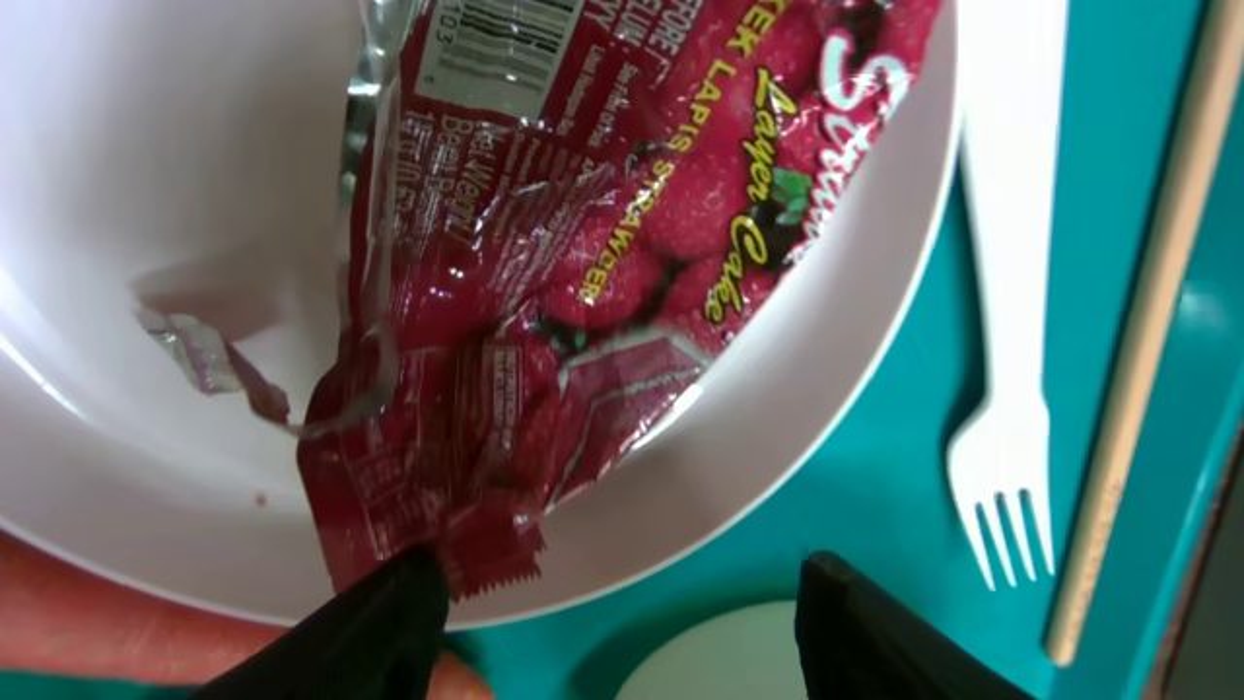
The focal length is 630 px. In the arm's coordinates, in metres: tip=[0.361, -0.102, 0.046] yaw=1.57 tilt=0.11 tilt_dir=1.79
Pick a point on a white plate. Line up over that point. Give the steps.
White plate: at (135, 195)
Spot straight below the gripper: (596, 413)
Offset right in the picture: about -0.081 m
Offset up in the picture: about 0.049 m
Picture right, in the arm's axes = (cos(yaw), sin(yaw)) = (cos(1.57), sin(1.57)) = (0.001, 1.000)
Picture up, in the arm's axes = (-sin(yaw), cos(yaw)) = (-1.000, 0.001)
Move = offset right * picture right + offset up * picture up = -0.081 * (0.001, 1.000) + 0.049 * (-1.000, 0.001) = (-0.049, -0.081) m
New position = tip + move = (0.361, -0.102) + (-0.049, -0.081) = (0.312, -0.183) m
Distance to move = sqrt((-0.049)^2 + (-0.081)^2) = 0.095 m
Lined up already (within 0.02 m)? 0.095 >= 0.02, so no
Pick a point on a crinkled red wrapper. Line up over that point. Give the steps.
Crinkled red wrapper: at (582, 292)
Spot straight below the gripper: (596, 413)
Offset right in the picture: about -0.004 m
Offset up in the picture: about 0.039 m
Picture right, in the arm's axes = (cos(yaw), sin(yaw)) = (cos(1.57), sin(1.57)) = (0.001, 1.000)
Picture up, in the arm's axes = (-sin(yaw), cos(yaw)) = (-1.000, 0.001)
Move = offset right * picture right + offset up * picture up = -0.004 * (0.001, 1.000) + 0.039 * (-1.000, 0.001) = (-0.039, -0.004) m
New position = tip + move = (0.361, -0.102) + (-0.039, -0.004) = (0.322, -0.106) m
Distance to move = sqrt((-0.039)^2 + (-0.004)^2) = 0.039 m
Lined up already (within 0.02 m)? 0.039 >= 0.02, so no
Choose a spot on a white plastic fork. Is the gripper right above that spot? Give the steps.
White plastic fork: at (1011, 292)
Spot straight below the gripper: (596, 413)
Offset right in the picture: about 0.085 m
Offset up in the picture: about 0.028 m
Picture right, in the arm's axes = (cos(yaw), sin(yaw)) = (cos(1.57), sin(1.57)) = (0.001, 1.000)
Picture up, in the arm's axes = (-sin(yaw), cos(yaw)) = (-1.000, 0.001)
Move = offset right * picture right + offset up * picture up = 0.085 * (0.001, 1.000) + 0.028 * (-1.000, 0.001) = (-0.028, 0.085) m
New position = tip + move = (0.361, -0.102) + (-0.028, 0.085) = (0.333, -0.017) m
Distance to move = sqrt((-0.028)^2 + 0.085^2) = 0.089 m
Lined up (within 0.02 m)? 0.089 >= 0.02, so no
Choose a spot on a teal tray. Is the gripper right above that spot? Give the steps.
Teal tray: at (877, 448)
Spot straight below the gripper: (596, 413)
Offset right in the picture: about 0.068 m
Offset up in the picture: about -0.014 m
Picture right, in the arm's axes = (cos(yaw), sin(yaw)) = (cos(1.57), sin(1.57)) = (0.001, 1.000)
Picture up, in the arm's axes = (-sin(yaw), cos(yaw)) = (-1.000, 0.001)
Move = offset right * picture right + offset up * picture up = 0.068 * (0.001, 1.000) + (-0.014) * (-1.000, 0.001) = (0.014, 0.068) m
New position = tip + move = (0.361, -0.102) + (0.014, 0.068) = (0.375, -0.034) m
Distance to move = sqrt(0.014^2 + 0.068^2) = 0.069 m
Lined up (within 0.02 m)? 0.069 >= 0.02, so no
